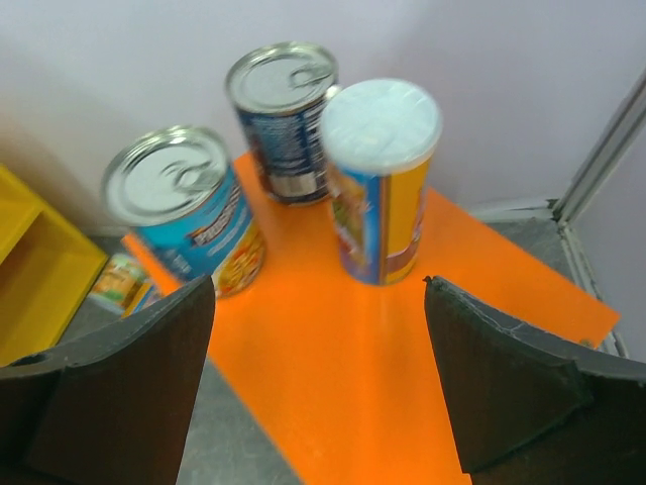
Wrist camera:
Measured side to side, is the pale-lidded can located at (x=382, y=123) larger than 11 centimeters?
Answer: no
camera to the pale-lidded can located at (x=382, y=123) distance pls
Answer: About 210 millimeters from the camera.
